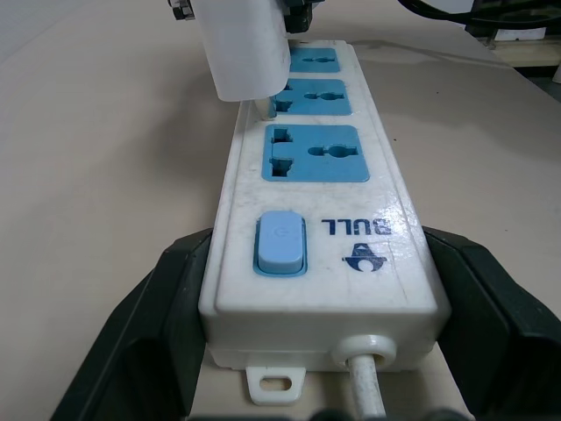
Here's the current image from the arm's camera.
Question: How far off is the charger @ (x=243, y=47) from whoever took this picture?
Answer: about 9 cm

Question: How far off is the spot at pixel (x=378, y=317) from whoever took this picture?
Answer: about 7 cm

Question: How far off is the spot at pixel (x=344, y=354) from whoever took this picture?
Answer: about 8 cm

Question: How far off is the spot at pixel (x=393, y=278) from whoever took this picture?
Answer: about 8 cm

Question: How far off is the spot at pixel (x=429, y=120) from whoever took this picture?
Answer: about 19 cm

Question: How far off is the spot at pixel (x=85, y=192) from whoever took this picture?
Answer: about 15 cm

